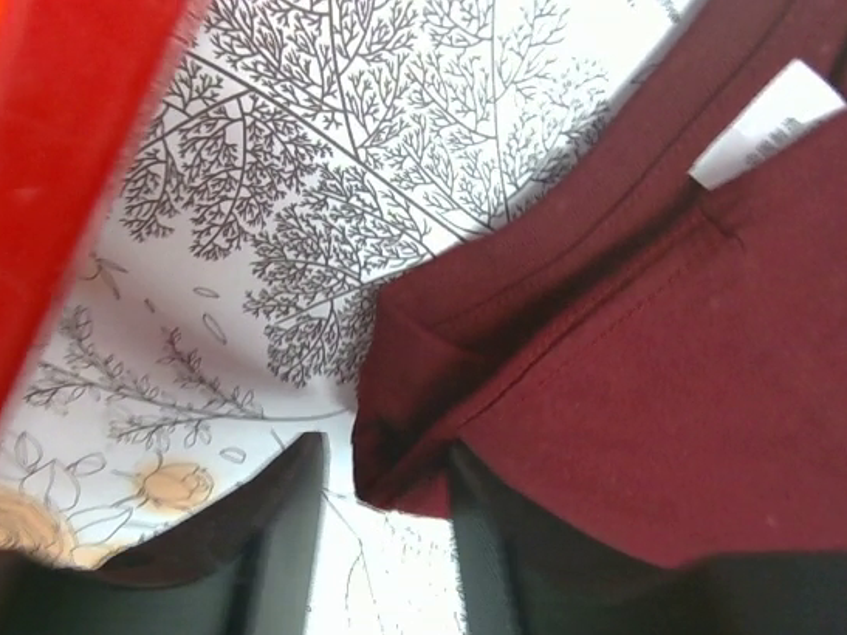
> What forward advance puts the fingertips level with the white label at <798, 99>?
5.0 centimetres
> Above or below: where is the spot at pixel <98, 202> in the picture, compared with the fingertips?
above
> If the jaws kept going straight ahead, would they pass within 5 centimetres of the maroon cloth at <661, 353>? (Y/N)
N
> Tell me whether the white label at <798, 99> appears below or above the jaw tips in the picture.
above
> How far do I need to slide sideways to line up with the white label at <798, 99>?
9.2 centimetres right
